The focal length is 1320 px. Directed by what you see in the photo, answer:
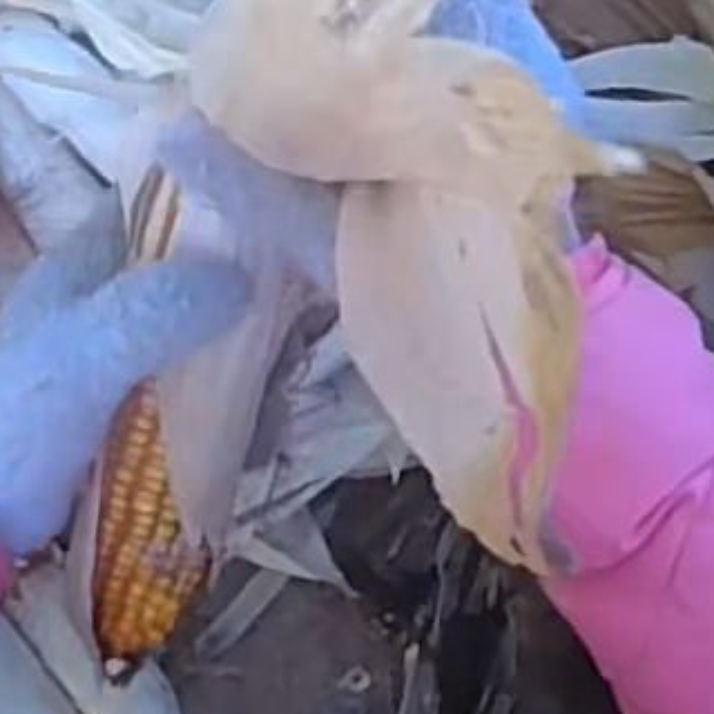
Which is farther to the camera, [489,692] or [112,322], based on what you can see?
[489,692]

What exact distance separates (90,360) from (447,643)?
1.759 ft

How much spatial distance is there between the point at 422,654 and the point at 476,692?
0.137ft

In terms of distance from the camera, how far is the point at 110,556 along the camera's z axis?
407mm

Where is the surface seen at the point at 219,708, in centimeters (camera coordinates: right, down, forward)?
(-8.8, 22.6, 82.9)

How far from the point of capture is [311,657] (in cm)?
84.0

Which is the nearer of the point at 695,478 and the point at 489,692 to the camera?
the point at 695,478

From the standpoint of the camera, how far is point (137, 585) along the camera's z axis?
16.12 inches

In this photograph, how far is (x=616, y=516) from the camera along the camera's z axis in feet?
1.184

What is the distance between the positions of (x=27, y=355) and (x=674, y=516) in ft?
0.601

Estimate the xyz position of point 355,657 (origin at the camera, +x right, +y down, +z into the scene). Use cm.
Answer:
(-0.1, 19.5, 84.1)

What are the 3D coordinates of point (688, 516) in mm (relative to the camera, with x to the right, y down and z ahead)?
(90, 44, 359)

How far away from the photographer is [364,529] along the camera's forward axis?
0.848m

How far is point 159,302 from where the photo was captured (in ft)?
1.158

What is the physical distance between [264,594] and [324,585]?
0.129 ft

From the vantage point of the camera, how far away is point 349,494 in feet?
2.780

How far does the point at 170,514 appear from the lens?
402 millimetres

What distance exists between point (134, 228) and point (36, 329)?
0.146 ft

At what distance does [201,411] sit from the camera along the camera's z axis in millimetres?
388

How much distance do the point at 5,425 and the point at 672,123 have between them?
0.468 m
